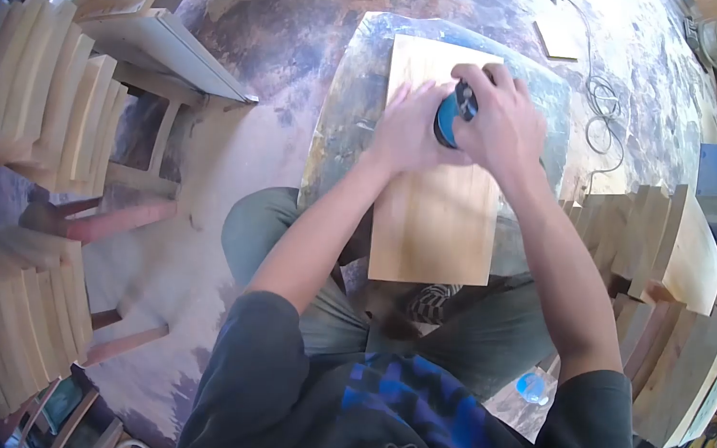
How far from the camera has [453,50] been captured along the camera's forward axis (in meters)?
0.418

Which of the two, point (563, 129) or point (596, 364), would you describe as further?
point (563, 129)

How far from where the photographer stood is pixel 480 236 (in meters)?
0.436

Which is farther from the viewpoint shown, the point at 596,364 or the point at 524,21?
the point at 524,21

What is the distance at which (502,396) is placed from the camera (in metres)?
0.917

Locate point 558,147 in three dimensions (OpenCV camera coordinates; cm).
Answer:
(38.4, -14.9, 45.9)

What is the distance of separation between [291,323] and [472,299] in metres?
0.392

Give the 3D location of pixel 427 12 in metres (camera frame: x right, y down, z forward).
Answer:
(0.214, -0.723, 0.795)

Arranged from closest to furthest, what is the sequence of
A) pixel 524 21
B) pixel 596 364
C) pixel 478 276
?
pixel 596 364
pixel 478 276
pixel 524 21

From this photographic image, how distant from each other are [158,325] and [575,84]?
1.821 metres

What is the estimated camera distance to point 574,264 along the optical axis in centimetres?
23.9

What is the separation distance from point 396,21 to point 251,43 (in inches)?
23.99

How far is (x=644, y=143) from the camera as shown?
85.0cm

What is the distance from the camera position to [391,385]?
0.354 m

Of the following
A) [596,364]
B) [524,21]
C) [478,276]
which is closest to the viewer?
[596,364]

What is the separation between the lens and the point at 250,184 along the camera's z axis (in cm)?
82.9

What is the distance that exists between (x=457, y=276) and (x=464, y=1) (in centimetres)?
98.2

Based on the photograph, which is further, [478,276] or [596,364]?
[478,276]

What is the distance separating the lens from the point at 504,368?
0.441 meters

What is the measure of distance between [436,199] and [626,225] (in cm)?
41.8

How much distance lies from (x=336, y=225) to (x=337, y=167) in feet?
0.475

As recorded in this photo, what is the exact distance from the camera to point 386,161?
1.238 feet

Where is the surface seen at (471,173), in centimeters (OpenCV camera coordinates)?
(17.6, -7.8, 43.1)
